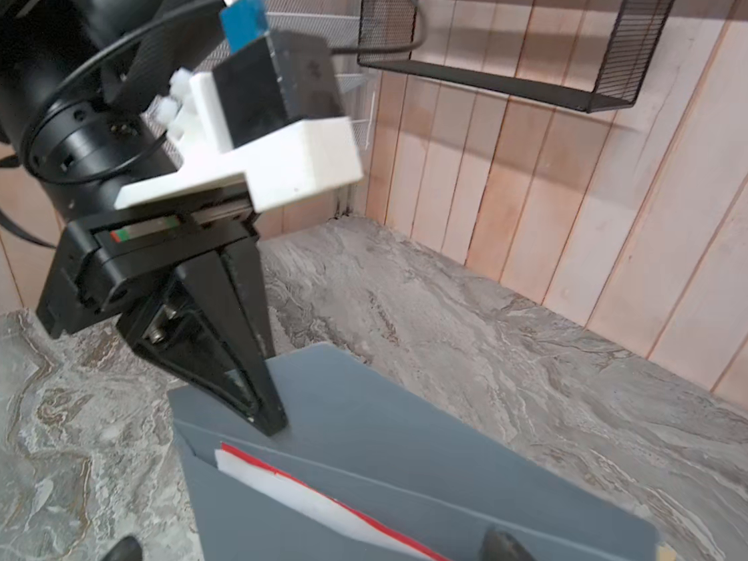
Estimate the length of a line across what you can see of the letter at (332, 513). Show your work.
Physical size: about 9.9 cm
Edges: (215, 452), (419, 558)
Size in pixels = sqrt((419 - 215)^2 + (558 - 452)^2) = 230 px
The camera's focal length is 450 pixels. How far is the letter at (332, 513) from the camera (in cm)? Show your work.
Depth = focal length * physical size / size in pixels = 450 * 9.9 / 230 = 19.4 cm
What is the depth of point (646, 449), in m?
0.436
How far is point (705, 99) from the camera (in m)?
0.473
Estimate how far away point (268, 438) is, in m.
0.199
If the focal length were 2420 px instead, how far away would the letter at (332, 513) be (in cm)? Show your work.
Depth = focal length * physical size / size in pixels = 2420 * 9.9 / 230 = 104.2 cm
